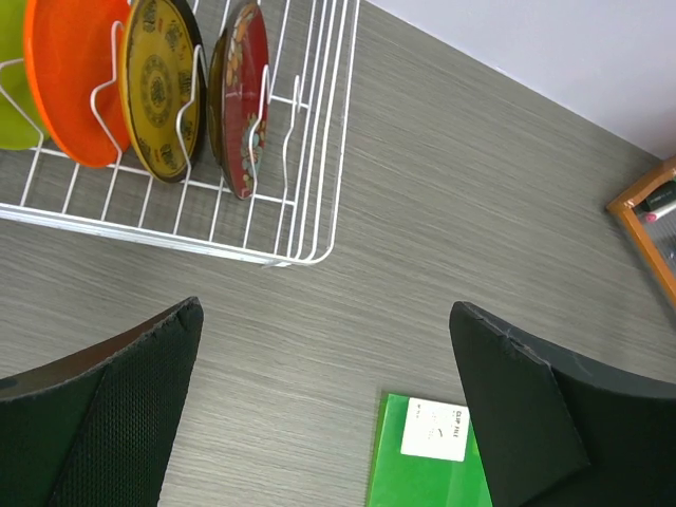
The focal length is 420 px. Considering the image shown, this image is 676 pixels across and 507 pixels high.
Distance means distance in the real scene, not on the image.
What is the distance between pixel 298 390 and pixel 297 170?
220 mm

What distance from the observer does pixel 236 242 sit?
39.7cm

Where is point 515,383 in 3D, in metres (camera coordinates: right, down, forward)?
(0.041, 0.030, 0.096)

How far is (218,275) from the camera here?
0.39 meters

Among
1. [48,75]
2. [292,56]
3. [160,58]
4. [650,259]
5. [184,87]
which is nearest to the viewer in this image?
[48,75]

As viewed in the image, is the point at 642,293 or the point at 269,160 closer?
the point at 269,160

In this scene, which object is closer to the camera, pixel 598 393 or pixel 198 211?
pixel 598 393

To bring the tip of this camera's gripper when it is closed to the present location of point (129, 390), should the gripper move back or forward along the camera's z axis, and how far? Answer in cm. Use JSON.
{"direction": "back", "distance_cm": 5.6}

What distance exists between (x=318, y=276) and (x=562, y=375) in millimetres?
345

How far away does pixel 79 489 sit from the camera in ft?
0.25

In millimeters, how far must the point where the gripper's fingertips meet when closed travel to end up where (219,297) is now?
257

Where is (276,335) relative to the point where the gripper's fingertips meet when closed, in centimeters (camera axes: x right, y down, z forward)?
(-5.6, 5.7, 24.2)

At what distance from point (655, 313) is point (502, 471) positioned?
59.5 cm

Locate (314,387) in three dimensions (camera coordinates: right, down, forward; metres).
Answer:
(-0.023, 0.124, 0.391)

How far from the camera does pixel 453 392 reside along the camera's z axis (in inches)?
17.17

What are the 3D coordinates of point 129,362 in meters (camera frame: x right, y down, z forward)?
(-0.047, 0.024, 0.093)

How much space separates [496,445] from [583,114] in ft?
2.06

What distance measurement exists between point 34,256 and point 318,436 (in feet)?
0.96

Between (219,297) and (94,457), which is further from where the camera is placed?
(219,297)

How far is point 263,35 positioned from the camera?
360 mm

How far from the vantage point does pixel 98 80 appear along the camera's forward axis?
32.0cm

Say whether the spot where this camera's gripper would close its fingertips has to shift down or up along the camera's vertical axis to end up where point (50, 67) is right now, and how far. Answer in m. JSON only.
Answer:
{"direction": "up", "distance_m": 0.142}

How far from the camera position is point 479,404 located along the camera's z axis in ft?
0.39

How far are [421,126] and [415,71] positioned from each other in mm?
75

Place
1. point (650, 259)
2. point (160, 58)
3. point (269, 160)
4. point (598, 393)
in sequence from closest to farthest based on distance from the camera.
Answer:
point (598, 393) → point (160, 58) → point (269, 160) → point (650, 259)

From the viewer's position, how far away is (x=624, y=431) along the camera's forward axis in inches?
2.41

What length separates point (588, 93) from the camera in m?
0.56
